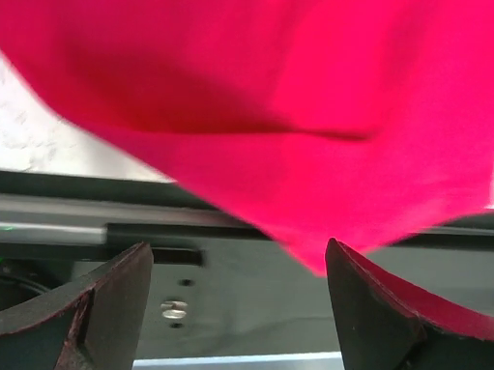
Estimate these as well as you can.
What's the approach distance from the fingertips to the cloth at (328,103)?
about 4.8 cm
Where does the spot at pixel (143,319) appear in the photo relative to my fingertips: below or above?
below
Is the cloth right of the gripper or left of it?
right
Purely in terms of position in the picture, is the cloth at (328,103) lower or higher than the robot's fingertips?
higher
